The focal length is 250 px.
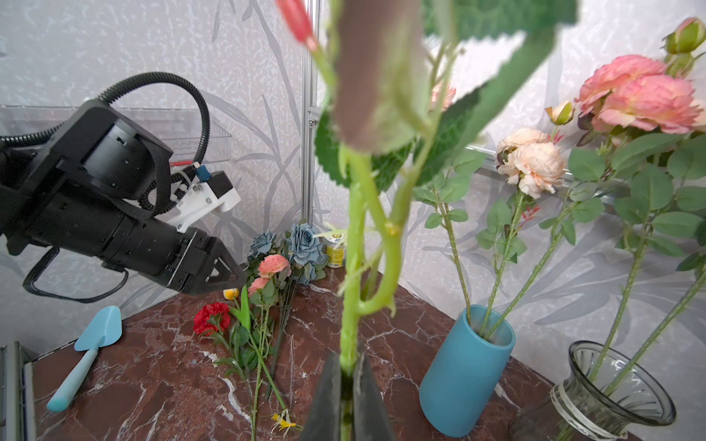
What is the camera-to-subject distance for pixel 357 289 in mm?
83

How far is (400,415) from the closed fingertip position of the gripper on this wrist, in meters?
0.460

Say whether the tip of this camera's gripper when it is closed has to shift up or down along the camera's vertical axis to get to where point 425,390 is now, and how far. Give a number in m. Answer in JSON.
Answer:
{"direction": "down", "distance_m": 0.231}

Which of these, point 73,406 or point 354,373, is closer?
point 354,373

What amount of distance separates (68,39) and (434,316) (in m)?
0.888

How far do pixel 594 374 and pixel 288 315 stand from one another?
1.810 feet

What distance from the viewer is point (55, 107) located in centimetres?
41.8

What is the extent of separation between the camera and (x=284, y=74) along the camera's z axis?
0.700m

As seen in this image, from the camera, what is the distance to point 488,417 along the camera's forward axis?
461mm

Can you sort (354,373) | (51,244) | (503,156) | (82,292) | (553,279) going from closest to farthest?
(354,373), (51,244), (503,156), (553,279), (82,292)

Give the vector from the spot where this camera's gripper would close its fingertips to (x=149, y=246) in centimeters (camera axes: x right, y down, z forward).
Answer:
(-20.5, -2.7, 16.5)

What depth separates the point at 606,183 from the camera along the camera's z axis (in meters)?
0.282

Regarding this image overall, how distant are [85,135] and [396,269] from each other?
28.0cm

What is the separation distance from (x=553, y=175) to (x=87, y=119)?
50.6 cm

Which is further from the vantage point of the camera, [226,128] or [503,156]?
[226,128]

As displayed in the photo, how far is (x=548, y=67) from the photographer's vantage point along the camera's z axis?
0.419 m

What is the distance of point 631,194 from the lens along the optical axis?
0.329m

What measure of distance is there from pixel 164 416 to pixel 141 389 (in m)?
0.074

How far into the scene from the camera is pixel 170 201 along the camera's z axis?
288mm

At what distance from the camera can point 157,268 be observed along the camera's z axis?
0.270m

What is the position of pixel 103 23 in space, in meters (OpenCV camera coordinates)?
(-0.415, -0.320, 0.426)

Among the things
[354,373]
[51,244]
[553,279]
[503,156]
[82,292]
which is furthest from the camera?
[82,292]

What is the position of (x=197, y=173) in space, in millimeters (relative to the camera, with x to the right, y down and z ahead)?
(-188, -58, 315)

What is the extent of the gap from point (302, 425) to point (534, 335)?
522 millimetres

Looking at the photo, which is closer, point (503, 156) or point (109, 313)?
point (503, 156)

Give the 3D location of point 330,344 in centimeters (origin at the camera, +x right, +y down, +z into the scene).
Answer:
(-3.2, 25.4, 55.4)

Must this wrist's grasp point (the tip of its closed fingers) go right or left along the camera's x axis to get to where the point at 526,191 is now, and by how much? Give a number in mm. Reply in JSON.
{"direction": "right", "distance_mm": 253}
